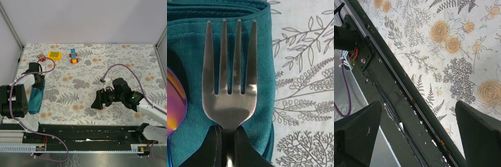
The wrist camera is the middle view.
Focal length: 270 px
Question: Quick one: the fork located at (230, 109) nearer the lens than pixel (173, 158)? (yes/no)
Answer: yes

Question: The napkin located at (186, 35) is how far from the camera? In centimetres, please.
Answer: It's about 12.9 centimetres away.

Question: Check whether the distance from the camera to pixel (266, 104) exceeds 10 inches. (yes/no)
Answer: no

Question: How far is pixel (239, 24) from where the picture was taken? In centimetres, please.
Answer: I'd estimate 12.5 centimetres.

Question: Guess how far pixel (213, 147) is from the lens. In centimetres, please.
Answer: I'd estimate 10.5 centimetres.

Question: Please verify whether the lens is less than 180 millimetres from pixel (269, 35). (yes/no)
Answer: yes

